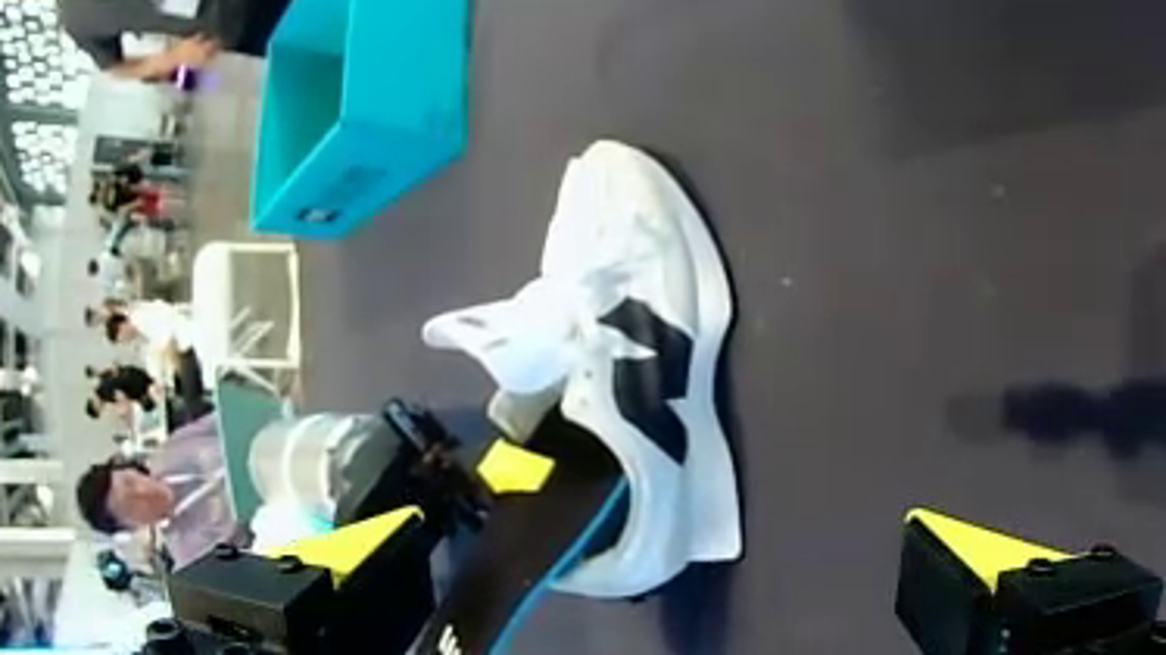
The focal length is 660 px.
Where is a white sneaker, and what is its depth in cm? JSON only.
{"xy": [612, 335], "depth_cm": 36.8}
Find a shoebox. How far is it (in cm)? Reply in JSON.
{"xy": [369, 45], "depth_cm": 55.4}
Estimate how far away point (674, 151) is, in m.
0.446
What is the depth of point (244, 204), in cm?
448.4
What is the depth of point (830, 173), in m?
0.365
